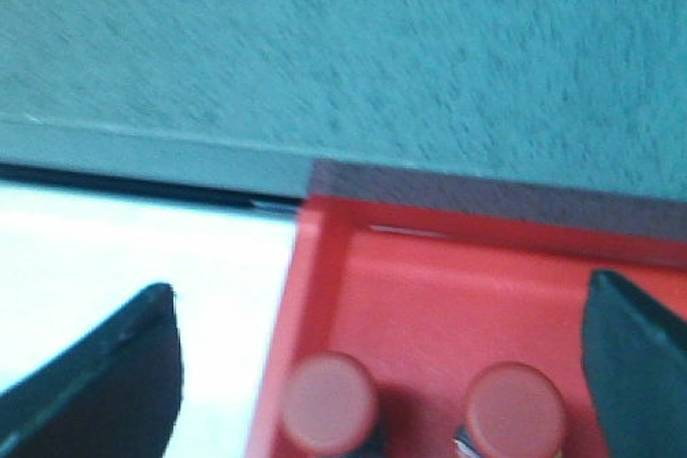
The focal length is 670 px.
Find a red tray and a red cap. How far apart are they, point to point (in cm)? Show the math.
Red tray: at (430, 295), depth ≈ 35.1 cm
Red cap: at (515, 416), depth ≈ 25.0 cm
Difference in the image plane ≈ 3.2 cm
Depth difference = 35.1 − 25.0 = 10.1 cm
Total distance = √(difference in the image plane² + depth difference²) = √(3.2² + 10.1²) = 10.6 cm
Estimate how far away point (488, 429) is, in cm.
25.0
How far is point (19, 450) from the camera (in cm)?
6.9
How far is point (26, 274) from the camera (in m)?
0.382
